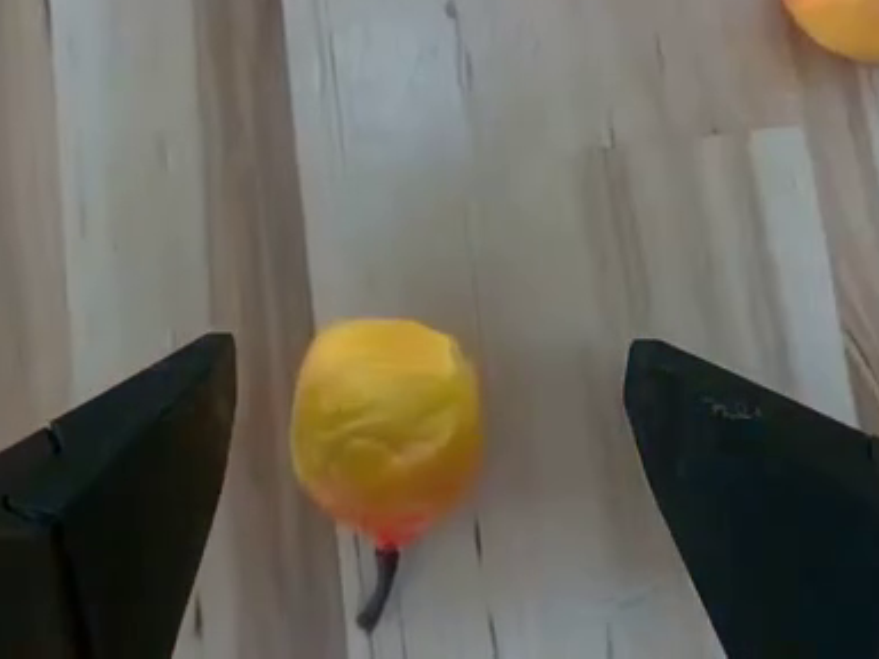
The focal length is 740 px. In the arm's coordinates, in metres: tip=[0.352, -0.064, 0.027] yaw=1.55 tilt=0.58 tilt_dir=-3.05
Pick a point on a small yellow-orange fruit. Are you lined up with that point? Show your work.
Small yellow-orange fruit: pixel (387, 424)
Spot straight below the gripper: (434, 382)
Error right in the picture: about -0.006 m
Error up in the picture: about -0.006 m
Picture right, in the arm's axes = (cos(yaw), sin(yaw)) = (cos(1.55), sin(1.55)) = (0.021, 1.000)
Picture up, in the arm's axes = (-sin(yaw), cos(yaw)) = (-1.000, 0.021)
Move = error right * picture right + error up * picture up = -0.006 * (0.021, 1.000) + (-0.006) * (-1.000, 0.021) = (0.006, -0.006) m
Goal = tip + move = (0.352, -0.064) + (0.006, -0.006) = (0.358, -0.070) m
Length of the move = sqrt(0.006^2 + (-0.006)^2) = 0.008 m
Lined up (within 0.02 m)? 0.008 < 0.02, so yes
